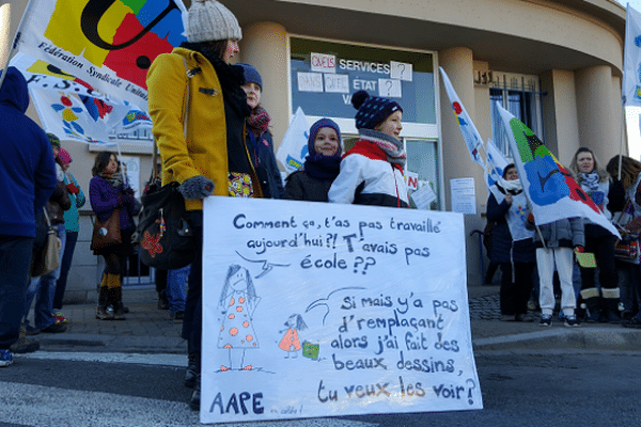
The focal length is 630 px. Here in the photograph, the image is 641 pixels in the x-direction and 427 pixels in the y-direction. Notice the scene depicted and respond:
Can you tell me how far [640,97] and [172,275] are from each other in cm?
615

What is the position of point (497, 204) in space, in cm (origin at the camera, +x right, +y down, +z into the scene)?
(204, -10, 725)

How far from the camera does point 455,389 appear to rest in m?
3.08

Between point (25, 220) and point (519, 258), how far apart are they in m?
5.17

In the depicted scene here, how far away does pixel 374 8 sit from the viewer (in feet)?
35.1

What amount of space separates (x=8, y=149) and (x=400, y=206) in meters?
2.57

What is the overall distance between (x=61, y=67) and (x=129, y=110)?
2.70 metres

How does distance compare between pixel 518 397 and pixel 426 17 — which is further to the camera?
pixel 426 17

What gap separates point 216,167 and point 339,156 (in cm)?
189

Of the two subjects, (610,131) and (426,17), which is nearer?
(426,17)

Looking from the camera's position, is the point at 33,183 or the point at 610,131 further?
the point at 610,131

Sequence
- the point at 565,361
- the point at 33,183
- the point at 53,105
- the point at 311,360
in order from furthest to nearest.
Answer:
the point at 53,105 > the point at 565,361 > the point at 33,183 > the point at 311,360

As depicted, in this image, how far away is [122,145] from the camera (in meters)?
9.73

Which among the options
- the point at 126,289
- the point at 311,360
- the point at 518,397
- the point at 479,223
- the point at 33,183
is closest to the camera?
the point at 311,360

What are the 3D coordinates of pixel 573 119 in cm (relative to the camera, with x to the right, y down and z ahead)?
(575, -215, 1427)

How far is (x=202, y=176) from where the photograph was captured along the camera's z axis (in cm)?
293

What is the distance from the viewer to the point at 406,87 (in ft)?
40.8

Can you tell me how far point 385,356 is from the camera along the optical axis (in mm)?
3031

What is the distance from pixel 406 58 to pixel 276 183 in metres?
9.01

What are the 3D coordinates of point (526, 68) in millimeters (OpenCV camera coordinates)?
(4555, -3206, 13891)

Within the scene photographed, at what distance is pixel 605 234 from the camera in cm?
700

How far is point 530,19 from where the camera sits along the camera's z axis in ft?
40.0

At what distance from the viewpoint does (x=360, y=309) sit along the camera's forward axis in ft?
10.1
